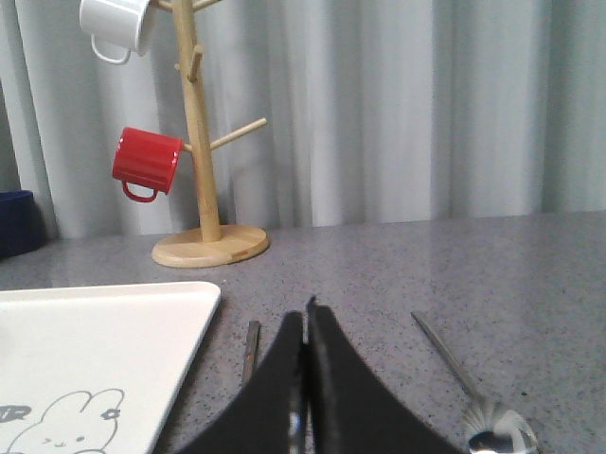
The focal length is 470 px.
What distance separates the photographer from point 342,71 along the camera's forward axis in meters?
0.64

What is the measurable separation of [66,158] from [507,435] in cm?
66.4

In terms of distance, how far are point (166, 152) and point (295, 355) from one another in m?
0.48

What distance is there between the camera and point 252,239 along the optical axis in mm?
603

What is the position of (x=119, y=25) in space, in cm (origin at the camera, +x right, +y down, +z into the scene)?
(-19.6, -20.8, 51.1)

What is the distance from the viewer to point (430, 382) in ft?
1.01

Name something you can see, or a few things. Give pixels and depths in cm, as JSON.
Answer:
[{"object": "chopstick", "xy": [252, 345], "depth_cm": 36.7}, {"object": "spoon", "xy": [473, 402], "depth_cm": 27.9}, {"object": "thin metal strip", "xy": [296, 417], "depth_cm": 7.0}]

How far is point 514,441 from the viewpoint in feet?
0.80

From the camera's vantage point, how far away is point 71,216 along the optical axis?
0.71m

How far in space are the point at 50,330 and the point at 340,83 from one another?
0.45 m

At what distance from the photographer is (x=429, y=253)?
21.67 inches

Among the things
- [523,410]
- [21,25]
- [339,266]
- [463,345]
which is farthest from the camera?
[21,25]

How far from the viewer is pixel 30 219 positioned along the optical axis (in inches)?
25.76

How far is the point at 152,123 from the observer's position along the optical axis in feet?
2.17

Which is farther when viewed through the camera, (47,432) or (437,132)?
(437,132)

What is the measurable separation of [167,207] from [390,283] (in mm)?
373

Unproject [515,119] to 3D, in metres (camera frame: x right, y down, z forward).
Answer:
(0.296, -0.132, 0.645)
